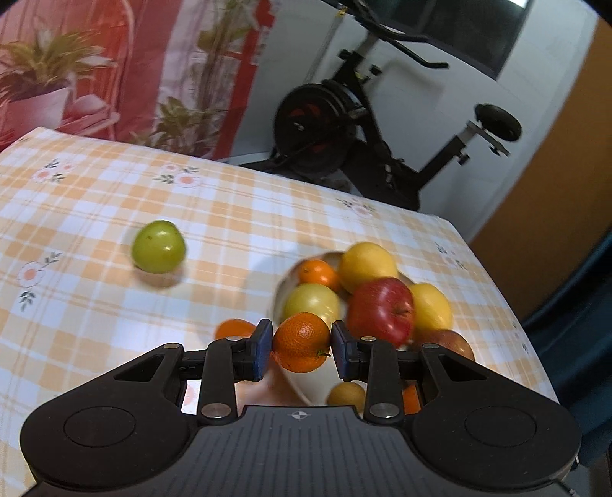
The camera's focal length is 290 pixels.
- true distance the surface at (x=459, y=212) to the surface at (x=161, y=374): 1433 millimetres
- depth offset the surface at (x=459, y=212) relative to the surface at (x=215, y=111): 436 millimetres
- nearer item, the surface at (x=251, y=180) vs the surface at (x=331, y=62): The surface at (x=251, y=180)
